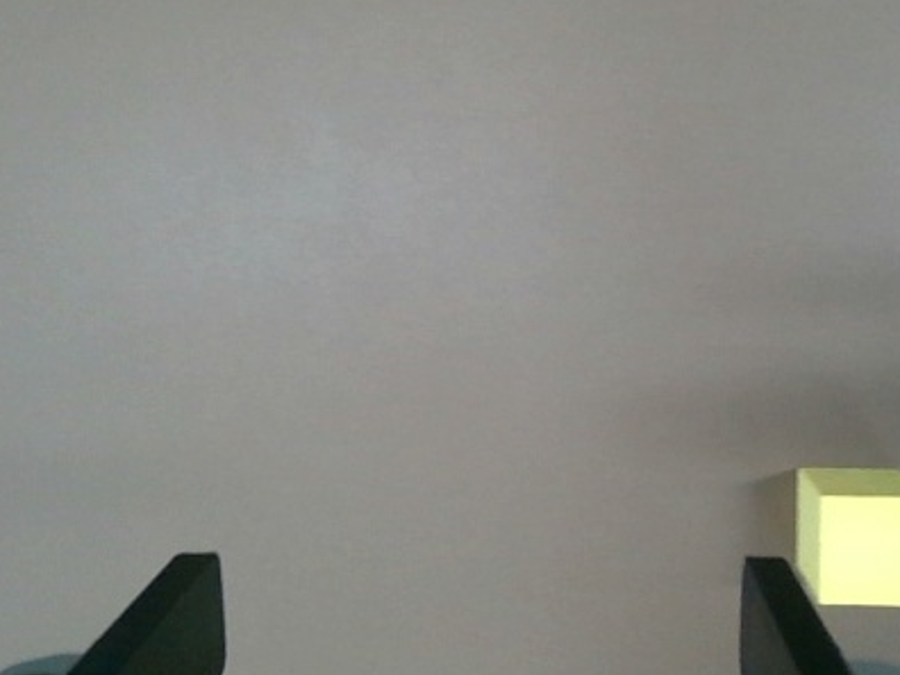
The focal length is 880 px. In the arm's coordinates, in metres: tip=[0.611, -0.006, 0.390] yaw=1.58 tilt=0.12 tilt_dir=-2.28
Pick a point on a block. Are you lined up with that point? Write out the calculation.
Block: pixel (864, 521)
Spot straight below the gripper: (579, 367)
Gap right in the image ~ 0.159 m
Gap up in the image ~ -0.081 m
Image right, in the arm's axes = (cos(yaw), sin(yaw)) = (cos(1.58), sin(1.58)) = (-0.009, 1.000)
Image up, in the arm's axes = (-sin(yaw), cos(yaw)) = (-1.000, -0.009)
Move = gap right * image right + gap up * image up = 0.159 * (-0.009, 1.000) + (-0.081) * (-1.000, -0.009) = (0.080, 0.160) m
Goal = tip + move = (0.611, -0.006) + (0.080, 0.160) = (0.691, 0.154) m
Length of the move = sqrt(0.080**2 + 0.160**2) = 0.179 m
Lined up (within 0.02 m)? 0.179 >= 0.02, so no
